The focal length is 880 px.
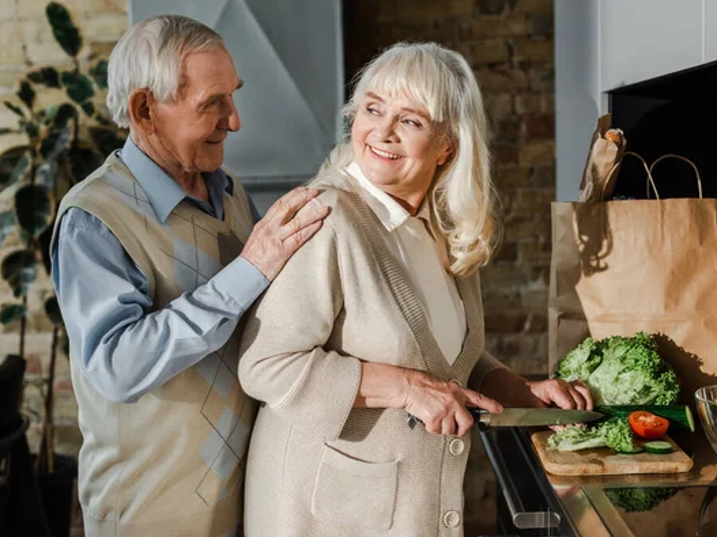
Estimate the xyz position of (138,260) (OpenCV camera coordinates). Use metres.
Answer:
(-0.34, -0.01, 1.39)

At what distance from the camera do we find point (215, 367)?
4.82ft

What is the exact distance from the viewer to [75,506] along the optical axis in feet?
10.5

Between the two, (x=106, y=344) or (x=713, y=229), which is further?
(x=713, y=229)

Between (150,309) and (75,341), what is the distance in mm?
123

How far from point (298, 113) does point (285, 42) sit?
20 cm

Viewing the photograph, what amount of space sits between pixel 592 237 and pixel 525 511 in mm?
538

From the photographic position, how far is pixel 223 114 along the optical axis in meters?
1.52

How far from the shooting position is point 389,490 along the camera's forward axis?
1397 millimetres

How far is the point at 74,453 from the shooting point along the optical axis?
324cm

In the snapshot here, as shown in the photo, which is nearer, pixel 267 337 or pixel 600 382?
pixel 267 337

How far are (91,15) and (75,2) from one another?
0.23ft

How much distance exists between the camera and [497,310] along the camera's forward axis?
2955 millimetres

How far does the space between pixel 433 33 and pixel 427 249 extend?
1537mm

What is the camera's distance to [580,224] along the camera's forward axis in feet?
5.44

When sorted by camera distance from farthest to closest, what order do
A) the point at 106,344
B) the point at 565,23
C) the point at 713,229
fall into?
1. the point at 565,23
2. the point at 713,229
3. the point at 106,344

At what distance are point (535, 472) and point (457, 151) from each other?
553 mm

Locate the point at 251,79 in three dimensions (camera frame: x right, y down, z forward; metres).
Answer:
(-0.30, -0.53, 2.50)

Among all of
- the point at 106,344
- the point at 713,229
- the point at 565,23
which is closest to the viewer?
the point at 106,344

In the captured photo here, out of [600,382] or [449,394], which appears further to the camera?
[600,382]

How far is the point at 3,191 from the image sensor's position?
310 cm

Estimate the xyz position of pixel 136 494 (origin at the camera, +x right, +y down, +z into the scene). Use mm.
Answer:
(-364, 370, 1454)

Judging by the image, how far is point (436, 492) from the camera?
1.43m
